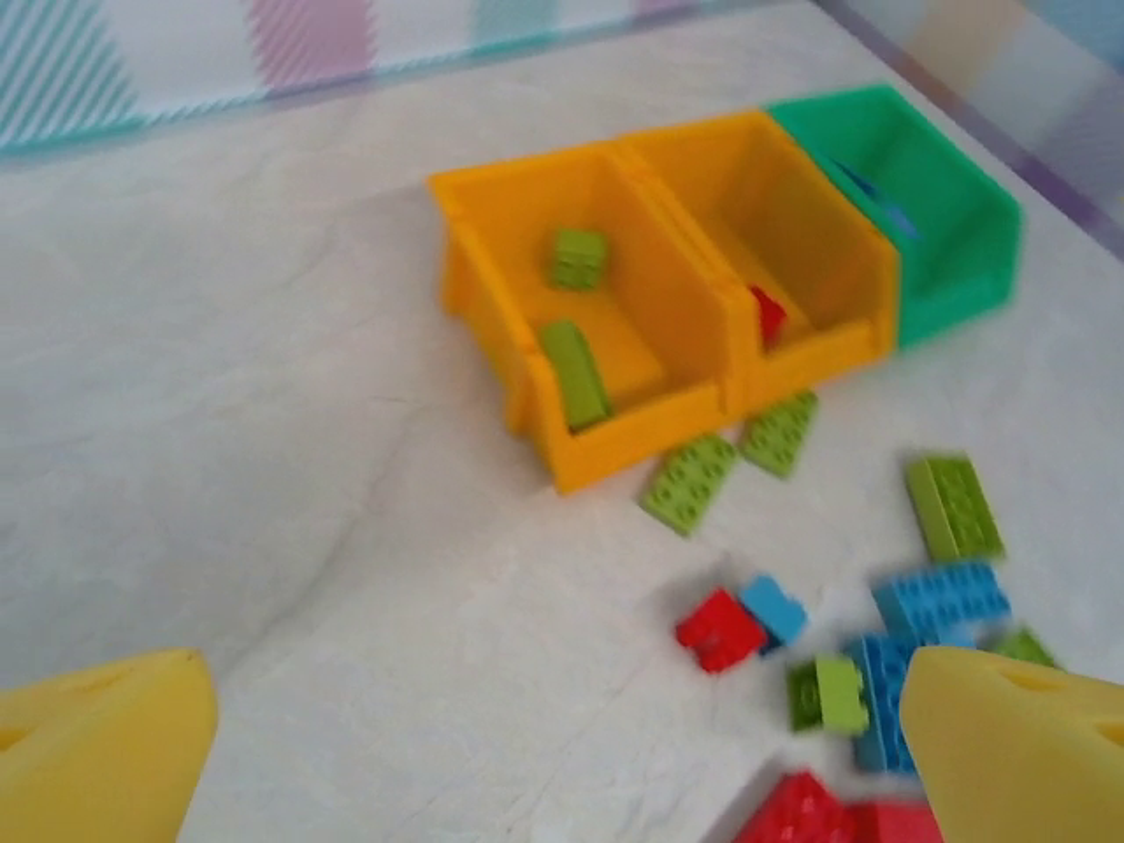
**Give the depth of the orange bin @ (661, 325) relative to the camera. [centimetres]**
41.3 cm

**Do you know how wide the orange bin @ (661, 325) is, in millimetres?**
127 mm

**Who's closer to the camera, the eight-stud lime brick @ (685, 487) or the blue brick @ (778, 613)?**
The blue brick

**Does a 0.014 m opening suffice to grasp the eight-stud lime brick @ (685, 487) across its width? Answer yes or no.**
No

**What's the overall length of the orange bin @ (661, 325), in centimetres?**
18.2 cm

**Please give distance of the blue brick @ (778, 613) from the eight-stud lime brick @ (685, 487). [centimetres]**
8.4 cm

